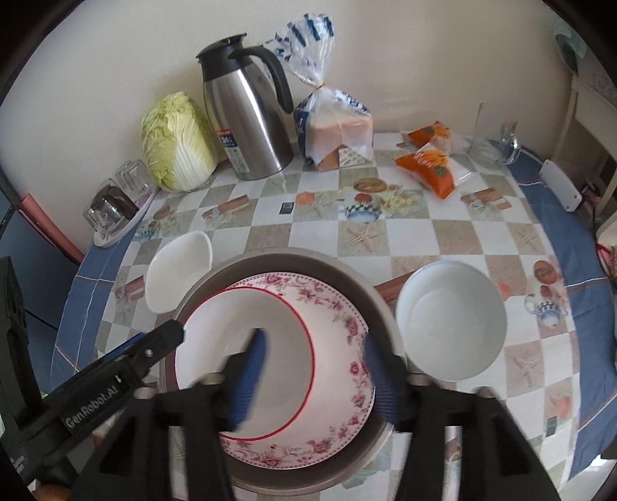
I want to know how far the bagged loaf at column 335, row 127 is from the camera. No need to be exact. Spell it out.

Thirty centimetres.

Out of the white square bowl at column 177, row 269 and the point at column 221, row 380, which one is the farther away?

The white square bowl at column 177, row 269.

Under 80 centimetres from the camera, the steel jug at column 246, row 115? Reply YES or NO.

YES.

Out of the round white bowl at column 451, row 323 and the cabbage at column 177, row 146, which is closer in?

The round white bowl.

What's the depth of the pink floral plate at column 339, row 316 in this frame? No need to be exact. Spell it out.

Twenty-one centimetres.

